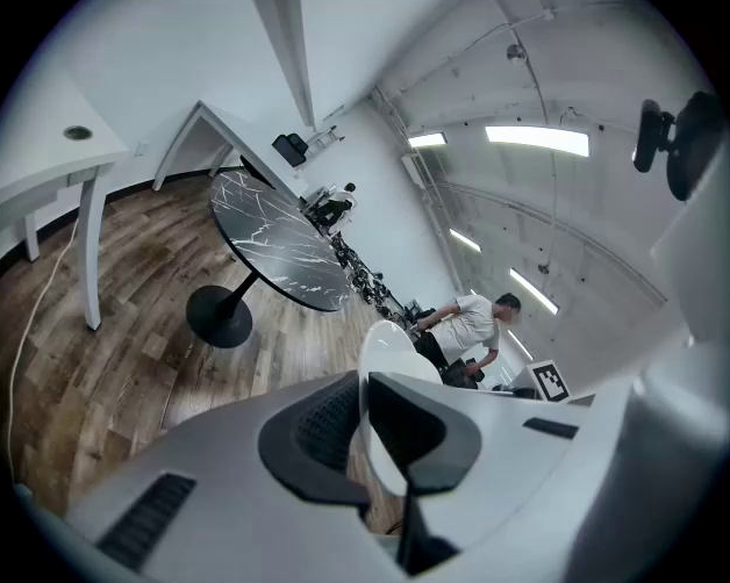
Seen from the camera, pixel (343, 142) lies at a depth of 348.4 centimetres.
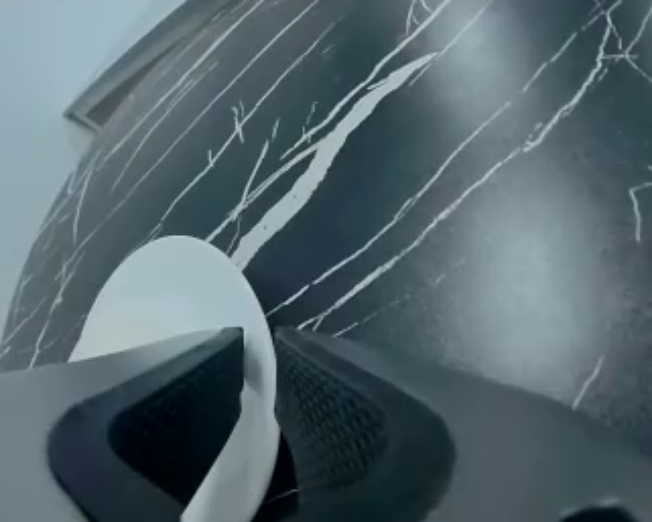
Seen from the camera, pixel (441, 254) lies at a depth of 11.6 centimetres.
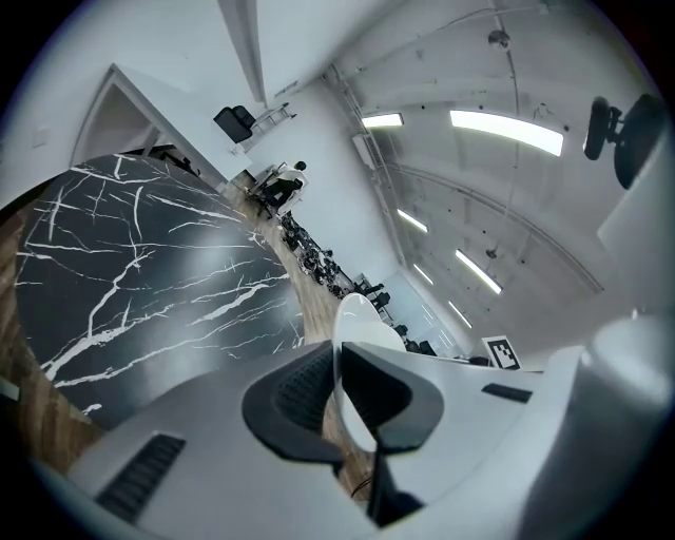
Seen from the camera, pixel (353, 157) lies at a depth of 401.9 centimetres.
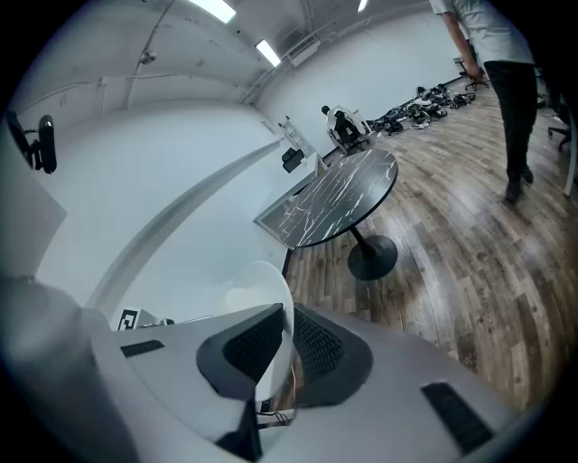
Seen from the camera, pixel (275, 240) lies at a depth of 187.5 centimetres.
